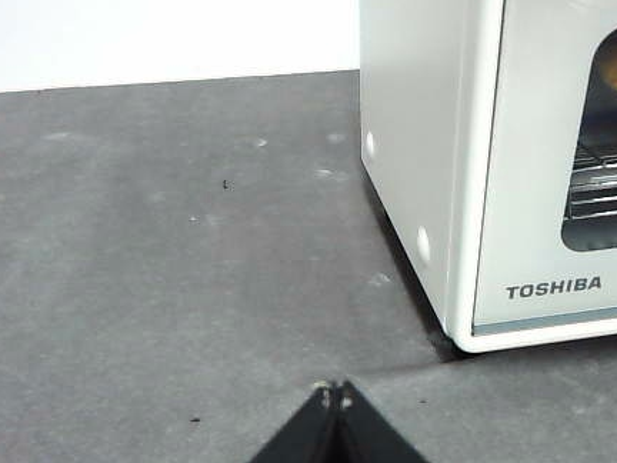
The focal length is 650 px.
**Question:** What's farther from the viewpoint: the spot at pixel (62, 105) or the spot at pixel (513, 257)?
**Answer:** spot at pixel (62, 105)

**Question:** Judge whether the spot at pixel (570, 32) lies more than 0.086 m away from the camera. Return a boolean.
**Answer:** True

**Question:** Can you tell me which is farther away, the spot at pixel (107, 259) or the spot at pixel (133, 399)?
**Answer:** spot at pixel (107, 259)

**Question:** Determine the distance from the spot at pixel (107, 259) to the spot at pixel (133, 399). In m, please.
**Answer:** 0.128

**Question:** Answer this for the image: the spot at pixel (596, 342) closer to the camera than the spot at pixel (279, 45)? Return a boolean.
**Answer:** True

